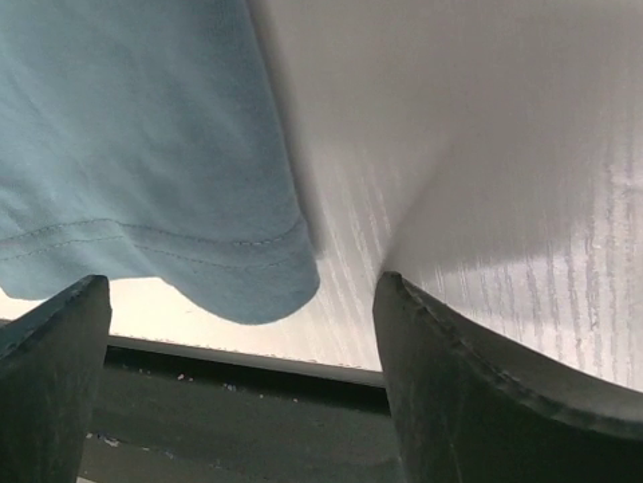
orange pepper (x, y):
Orange pepper not visible
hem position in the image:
215,262
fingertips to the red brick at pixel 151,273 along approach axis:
Can't see any red brick
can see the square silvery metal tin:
NO
